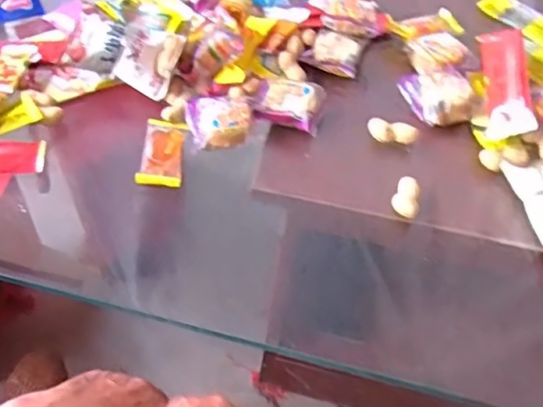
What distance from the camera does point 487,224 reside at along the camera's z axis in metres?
0.483

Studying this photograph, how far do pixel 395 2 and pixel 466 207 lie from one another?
0.690m

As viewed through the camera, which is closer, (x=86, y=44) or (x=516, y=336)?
(x=86, y=44)

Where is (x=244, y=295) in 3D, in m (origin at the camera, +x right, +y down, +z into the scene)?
(-0.048, 0.152, 0.997)

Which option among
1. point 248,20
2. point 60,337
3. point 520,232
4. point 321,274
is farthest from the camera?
point 60,337

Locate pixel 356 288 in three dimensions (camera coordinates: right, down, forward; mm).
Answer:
(109, 113, 815)

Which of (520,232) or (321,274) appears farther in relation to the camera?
(321,274)

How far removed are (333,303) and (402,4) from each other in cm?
56.8

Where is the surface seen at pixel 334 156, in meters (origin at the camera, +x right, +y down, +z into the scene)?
(0.051, -0.040, 0.521)

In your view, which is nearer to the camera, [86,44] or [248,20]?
[86,44]

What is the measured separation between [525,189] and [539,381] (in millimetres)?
449

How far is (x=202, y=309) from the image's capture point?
100.7 centimetres

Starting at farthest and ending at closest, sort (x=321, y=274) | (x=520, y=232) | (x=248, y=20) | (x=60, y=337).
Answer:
(x=60, y=337) > (x=321, y=274) > (x=248, y=20) > (x=520, y=232)

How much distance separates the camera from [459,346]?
834 millimetres

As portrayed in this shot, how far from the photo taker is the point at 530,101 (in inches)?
19.97

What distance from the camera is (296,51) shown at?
56.1 centimetres

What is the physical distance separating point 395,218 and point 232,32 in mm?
213

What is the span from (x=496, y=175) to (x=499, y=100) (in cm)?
6.4

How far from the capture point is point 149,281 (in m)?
0.998

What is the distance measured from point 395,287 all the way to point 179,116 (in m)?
0.425

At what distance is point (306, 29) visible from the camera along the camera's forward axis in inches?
22.74

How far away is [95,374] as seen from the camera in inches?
16.04

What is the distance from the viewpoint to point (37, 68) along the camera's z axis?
0.567 m
